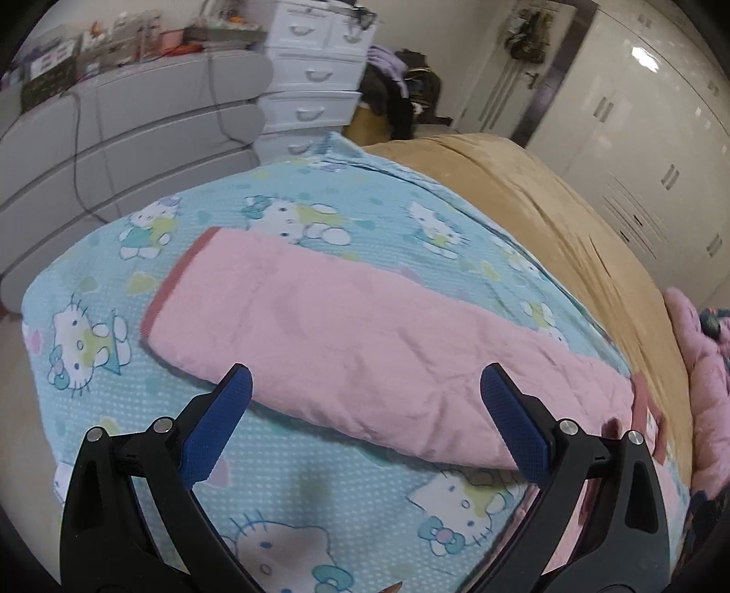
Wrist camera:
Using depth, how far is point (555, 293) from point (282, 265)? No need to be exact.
0.45 metres
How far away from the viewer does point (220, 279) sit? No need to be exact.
0.21 metres
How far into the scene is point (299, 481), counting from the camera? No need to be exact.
0.16 metres
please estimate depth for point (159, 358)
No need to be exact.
0.18 metres
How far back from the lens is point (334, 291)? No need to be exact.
0.23 metres
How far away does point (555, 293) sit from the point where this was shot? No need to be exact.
0.42 metres
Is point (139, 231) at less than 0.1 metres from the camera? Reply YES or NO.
NO
